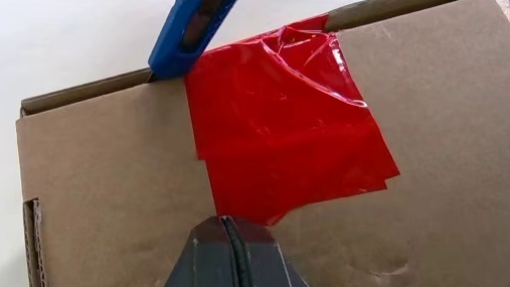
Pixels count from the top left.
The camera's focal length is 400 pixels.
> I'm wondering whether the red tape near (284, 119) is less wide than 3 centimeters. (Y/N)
N
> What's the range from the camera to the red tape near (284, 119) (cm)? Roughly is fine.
Roughly 11 centimeters.
